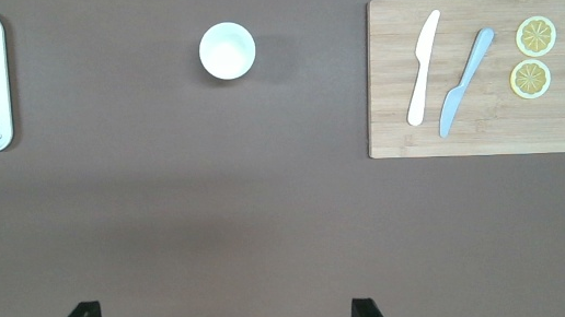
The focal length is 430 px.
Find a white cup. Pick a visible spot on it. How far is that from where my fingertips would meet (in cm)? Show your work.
Where the fingertips would meet: pixel (226, 307), depth ≈ 16.4 cm
White cup: pixel (226, 48), depth ≈ 59.2 cm
Forward = object depth - fingertip depth = 59.2 - 16.4 = 42.8 cm
Right of the fingertips ≈ -2.9 cm
Down from the fingertips ≈ -20.7 cm
Distance = √(forward² + right² + down²) = √(42.8² + (-2.9)² + (-20.7)²) = 47.6 cm
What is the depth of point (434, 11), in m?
0.63
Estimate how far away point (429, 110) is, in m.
0.64
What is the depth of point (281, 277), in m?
0.69
